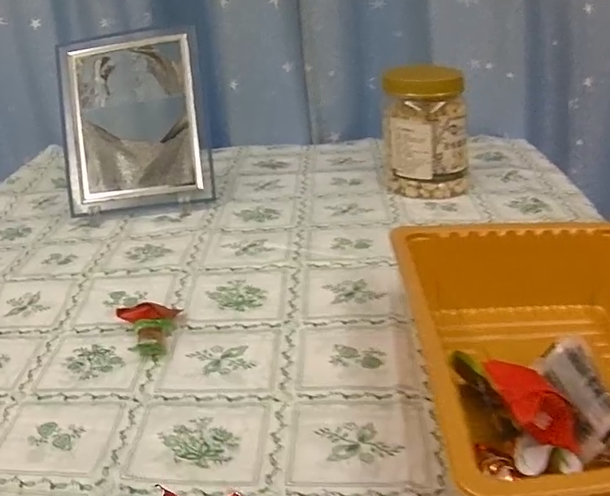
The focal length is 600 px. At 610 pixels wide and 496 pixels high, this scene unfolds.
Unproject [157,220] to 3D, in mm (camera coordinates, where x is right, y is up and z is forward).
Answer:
(-164, 33, 676)

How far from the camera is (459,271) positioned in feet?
1.549

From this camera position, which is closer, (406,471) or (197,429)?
(406,471)

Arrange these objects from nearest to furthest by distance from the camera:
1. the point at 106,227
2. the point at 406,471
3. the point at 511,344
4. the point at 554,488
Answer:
the point at 554,488, the point at 406,471, the point at 511,344, the point at 106,227

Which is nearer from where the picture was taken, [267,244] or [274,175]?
[267,244]

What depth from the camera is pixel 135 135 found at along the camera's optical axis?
0.682 m

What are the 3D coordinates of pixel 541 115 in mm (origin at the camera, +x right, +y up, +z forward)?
(393, 231, 948)

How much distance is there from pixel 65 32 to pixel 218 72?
0.262 m

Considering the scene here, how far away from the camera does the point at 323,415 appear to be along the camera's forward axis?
37.9 centimetres

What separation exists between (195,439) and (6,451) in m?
0.133

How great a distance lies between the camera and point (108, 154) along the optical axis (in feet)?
2.239

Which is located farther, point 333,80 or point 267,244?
point 333,80

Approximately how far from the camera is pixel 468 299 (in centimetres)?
47.5

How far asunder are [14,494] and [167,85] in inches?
19.46

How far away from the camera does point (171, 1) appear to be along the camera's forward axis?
897 mm

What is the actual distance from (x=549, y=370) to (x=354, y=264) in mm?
222

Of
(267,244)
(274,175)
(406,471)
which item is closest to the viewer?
(406,471)

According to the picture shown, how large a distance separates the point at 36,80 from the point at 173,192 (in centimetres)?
42.3

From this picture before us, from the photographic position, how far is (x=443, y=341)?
17.42 inches

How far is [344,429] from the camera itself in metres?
0.366

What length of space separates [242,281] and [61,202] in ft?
1.177

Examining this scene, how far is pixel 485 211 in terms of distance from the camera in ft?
2.104

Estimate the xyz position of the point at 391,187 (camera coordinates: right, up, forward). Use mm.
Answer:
(100, 72, 705)
